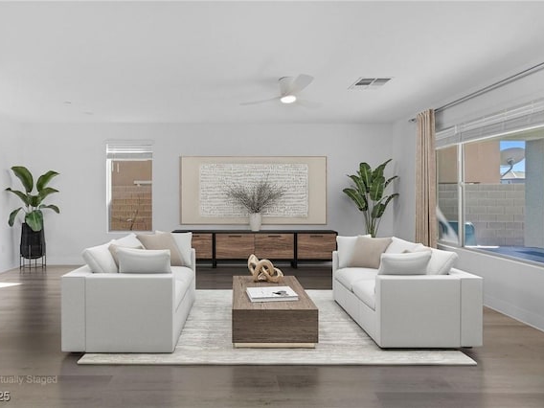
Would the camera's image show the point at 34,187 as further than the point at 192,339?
Yes

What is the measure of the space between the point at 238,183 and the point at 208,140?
3.18 ft

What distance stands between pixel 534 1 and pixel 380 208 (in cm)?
480

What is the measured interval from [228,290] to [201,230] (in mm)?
2191

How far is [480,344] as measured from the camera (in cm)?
340

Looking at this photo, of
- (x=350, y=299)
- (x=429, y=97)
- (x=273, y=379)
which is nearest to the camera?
(x=273, y=379)

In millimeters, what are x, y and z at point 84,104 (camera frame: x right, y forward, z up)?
(-2712, 6120, 1435)

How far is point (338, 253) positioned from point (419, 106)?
2.85 meters

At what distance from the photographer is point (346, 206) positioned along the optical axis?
8041mm

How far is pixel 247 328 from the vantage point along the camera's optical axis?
11.0 feet

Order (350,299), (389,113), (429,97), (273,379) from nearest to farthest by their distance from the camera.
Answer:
1. (273,379)
2. (350,299)
3. (429,97)
4. (389,113)

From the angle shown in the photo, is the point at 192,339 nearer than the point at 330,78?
Yes

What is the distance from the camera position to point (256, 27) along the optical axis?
3330 mm

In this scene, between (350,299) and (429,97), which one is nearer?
(350,299)

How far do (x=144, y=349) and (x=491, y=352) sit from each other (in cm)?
271

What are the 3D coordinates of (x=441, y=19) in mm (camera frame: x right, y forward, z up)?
(1270, 3239, 1386)

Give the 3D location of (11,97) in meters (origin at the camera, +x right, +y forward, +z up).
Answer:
(-3.49, 5.66, 1.43)

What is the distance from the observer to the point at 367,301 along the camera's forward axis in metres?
3.71

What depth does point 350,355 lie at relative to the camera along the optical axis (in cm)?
325

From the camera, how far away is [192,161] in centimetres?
783

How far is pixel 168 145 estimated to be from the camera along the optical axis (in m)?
7.83

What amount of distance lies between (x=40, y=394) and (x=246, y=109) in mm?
4872

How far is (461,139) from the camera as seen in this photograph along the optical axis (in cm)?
568
